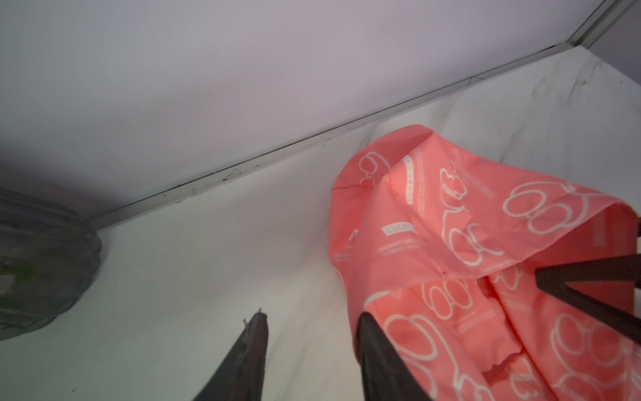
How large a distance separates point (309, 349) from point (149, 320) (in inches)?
5.63

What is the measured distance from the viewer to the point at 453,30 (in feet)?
0.884

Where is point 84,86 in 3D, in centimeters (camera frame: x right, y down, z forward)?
(-17.0, -7.6, 16.4)

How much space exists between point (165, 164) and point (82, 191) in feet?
0.252

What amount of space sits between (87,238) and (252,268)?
14.8cm

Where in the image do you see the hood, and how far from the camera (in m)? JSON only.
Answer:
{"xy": [451, 215], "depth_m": 0.177}

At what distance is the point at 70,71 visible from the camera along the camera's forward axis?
15.4 centimetres

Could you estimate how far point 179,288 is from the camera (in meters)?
0.208

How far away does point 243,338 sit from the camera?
0.255 ft

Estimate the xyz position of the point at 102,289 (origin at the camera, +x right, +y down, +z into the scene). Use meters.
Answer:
(-0.199, 0.079, 0.207)

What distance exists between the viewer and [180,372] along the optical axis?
18.0 cm

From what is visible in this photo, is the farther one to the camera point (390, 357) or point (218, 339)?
point (218, 339)

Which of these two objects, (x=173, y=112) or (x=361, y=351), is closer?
(x=361, y=351)

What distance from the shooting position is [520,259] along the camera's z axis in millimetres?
164

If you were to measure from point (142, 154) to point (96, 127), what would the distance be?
40mm

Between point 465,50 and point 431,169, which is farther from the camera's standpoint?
point 465,50

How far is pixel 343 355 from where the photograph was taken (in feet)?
0.610

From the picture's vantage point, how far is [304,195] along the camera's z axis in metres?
0.252
